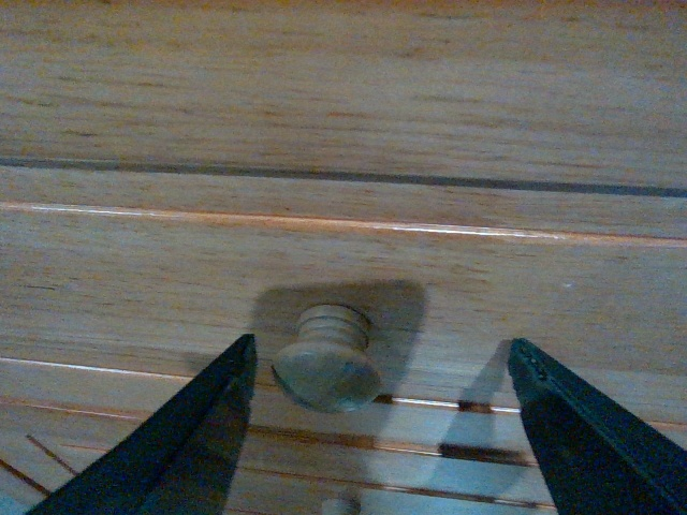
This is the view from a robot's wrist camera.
Is the spot at pixel (24, 34) at less than 10 centimetres from the camera? Return a boolean.
=> True
Let me know the depth of the spot at pixel (632, 149). Answer in cm.
=> Somewhere near 6.8 centimetres.
Give me the depth of the spot at pixel (155, 336). Answer in cm.
=> Its depth is about 11.8 centimetres.
Which is more close to camera, the spot at pixel (90, 290) or the spot at pixel (90, 476)?
=> The spot at pixel (90, 476), by the look of it.
Camera-to-spot at pixel (551, 87) range in cm?
=> About 6.4 centimetres from the camera.
Find the depth of the spot at pixel (438, 38). Answer in cm.
=> Looks like 6.1 centimetres.
